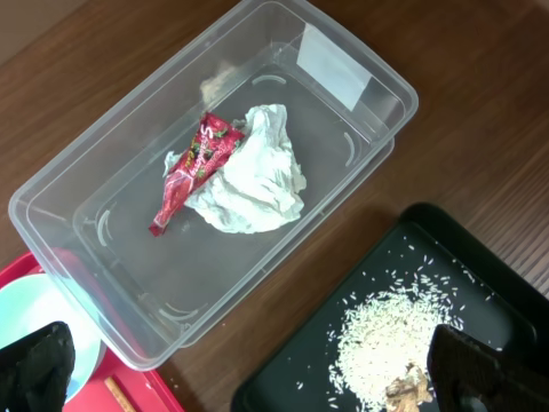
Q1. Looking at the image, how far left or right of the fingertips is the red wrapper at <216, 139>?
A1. The TCP must translate sideways to align with the red wrapper at <216, 139>, by 3.7 cm left.

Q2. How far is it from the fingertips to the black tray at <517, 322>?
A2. Distance from the claw tips to the black tray at <517, 322> is estimated at 38.3 cm.

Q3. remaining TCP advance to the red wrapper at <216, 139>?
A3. Measured along the approach axis, the fingertips are short of the red wrapper at <216, 139> by 30.2 cm.

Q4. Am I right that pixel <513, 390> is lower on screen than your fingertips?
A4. Yes.

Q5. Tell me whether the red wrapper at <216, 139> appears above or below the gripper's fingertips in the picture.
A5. The red wrapper at <216, 139> appears above the gripper's fingertips in the picture.

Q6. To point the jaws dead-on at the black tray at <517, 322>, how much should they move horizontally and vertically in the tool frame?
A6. The alignment correction needed for the black tray at <517, 322> in the tool frame is 26.1 cm right and 18.3 cm down.

